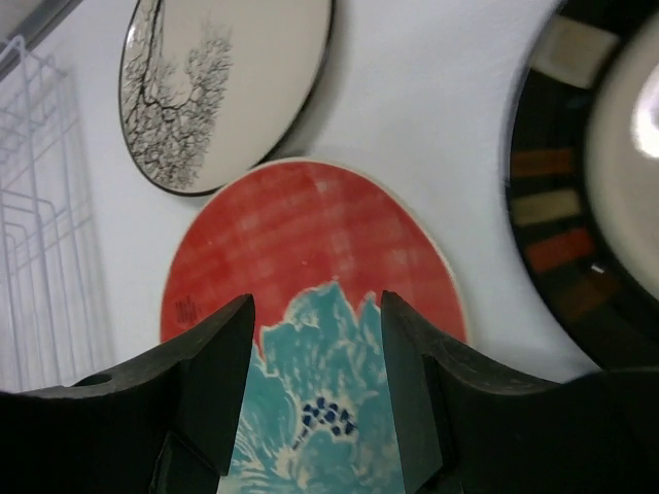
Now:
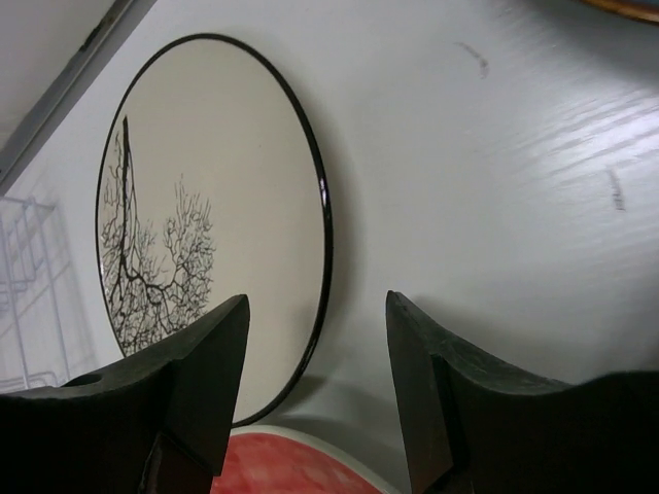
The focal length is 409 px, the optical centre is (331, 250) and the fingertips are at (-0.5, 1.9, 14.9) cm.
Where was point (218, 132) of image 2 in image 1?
out of view
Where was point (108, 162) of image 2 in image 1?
[142, 5]
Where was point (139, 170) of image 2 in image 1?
[170, 12]
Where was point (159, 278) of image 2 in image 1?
[175, 100]
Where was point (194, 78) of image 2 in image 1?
out of view
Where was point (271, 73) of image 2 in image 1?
out of view
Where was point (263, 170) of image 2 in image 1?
out of view
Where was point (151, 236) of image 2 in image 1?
[173, 67]
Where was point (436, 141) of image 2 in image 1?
out of view
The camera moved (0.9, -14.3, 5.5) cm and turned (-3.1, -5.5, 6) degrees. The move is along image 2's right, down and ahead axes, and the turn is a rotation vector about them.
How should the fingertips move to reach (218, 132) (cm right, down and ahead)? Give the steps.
Same point in image 1: out of view, so can't triangulate
Estimated depth: about 23.3 cm
Right of the camera = (x - centre x) * depth / focal length = (218 - 331) * 23.3 / 409 = -6.4 cm
Down from the camera = (y - centre y) * depth / focal length = (132 - 250) * 23.3 / 409 = -6.7 cm
Offset = (right, down, depth) - fingertips = (-6.4, -6.7, 23.3) - (-0.5, 1.9, 14.9) = (-5.9, -8.6, 8.4) cm
If I closed now, would that point be between the fingertips? no
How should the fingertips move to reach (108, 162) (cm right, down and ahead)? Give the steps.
Same point in image 1: (142, 5)
Lens distortion: small
Without the rotation = (142, 5) rotated by (3.1, 5.5, -6) degrees = (157, 4)
Parallax in y = 4 - 162 = -158 px
Pixels from centre = 4 - 250 = -246 px
Depth = (focal length * move down - pixels from centre * move ahead) / parallax = (409 * (-14.3) - (-246) * 5.5) / (-158) = (-5848.7 - (-1353)) / (-158) = -4495.7 / (-158) = 28.5 cm
Right of the camera: about -15.7 cm
Down from the camera: about -6.2 cm
Offset = (right, down, depth) - fingertips = (-15.7, -6.2, 28.5) - (-0.5, 1.9, 14.9) = (-15.2, -8.1, 13.6) cm
If I closed now, would that point be between the fingertips? no
